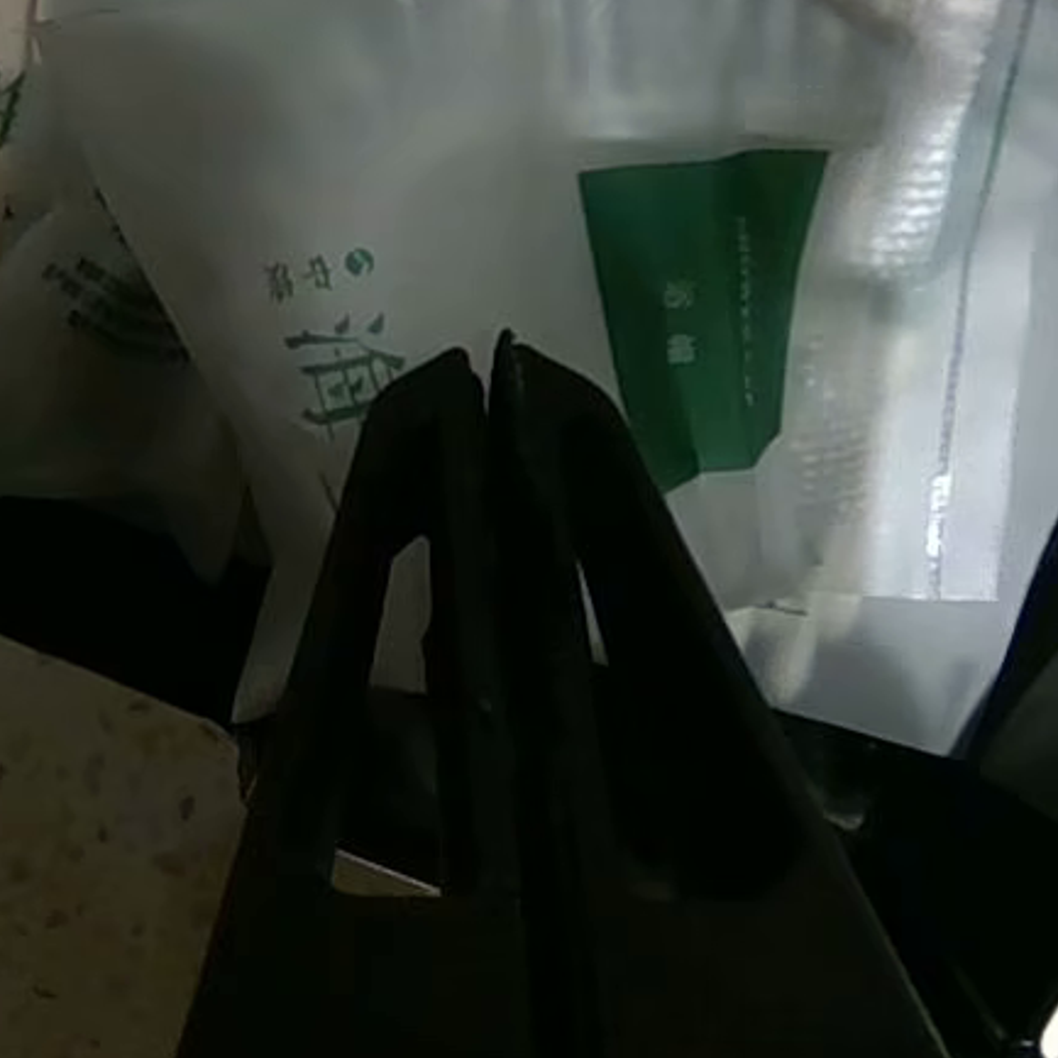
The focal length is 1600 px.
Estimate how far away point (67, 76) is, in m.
0.135
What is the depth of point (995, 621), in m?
0.167
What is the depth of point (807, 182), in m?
0.147
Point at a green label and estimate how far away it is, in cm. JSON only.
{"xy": [695, 306], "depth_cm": 14.5}
